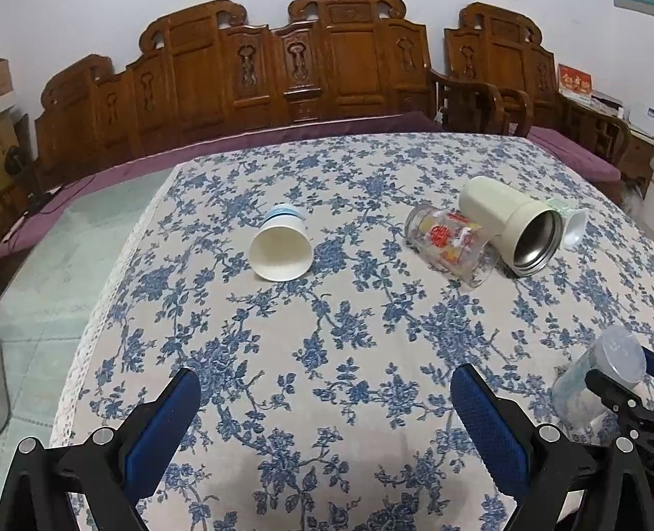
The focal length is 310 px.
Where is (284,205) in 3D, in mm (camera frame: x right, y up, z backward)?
(-53, 76, -385)

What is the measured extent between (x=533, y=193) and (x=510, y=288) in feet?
0.98

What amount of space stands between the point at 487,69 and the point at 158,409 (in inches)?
67.35

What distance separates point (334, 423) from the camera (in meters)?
0.22

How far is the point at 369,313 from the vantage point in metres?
0.30

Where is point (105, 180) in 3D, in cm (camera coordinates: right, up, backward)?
(-94.6, 37.6, -106.3)

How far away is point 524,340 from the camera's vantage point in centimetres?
26.0

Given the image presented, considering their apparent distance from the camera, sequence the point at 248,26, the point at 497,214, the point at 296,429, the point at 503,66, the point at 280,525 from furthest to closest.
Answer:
1. the point at 503,66
2. the point at 248,26
3. the point at 497,214
4. the point at 296,429
5. the point at 280,525

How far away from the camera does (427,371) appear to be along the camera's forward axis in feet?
0.82

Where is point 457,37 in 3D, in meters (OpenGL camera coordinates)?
(0.615, 1.098, -1.100)

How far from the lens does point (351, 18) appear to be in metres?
1.05

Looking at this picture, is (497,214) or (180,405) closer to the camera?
(180,405)

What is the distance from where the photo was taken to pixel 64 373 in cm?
25.9

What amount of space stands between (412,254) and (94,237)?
577 millimetres

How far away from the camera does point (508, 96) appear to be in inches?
32.39

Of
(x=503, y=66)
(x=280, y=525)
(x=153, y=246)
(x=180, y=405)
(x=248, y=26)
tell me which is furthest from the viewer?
(x=503, y=66)

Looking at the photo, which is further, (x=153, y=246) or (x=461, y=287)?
(x=153, y=246)

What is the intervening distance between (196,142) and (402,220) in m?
1.18

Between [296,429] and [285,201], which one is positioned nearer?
[296,429]

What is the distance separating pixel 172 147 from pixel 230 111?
1.042ft

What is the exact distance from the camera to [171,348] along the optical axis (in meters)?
0.28

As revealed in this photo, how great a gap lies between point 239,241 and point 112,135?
4.419 ft

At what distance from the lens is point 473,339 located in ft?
0.89
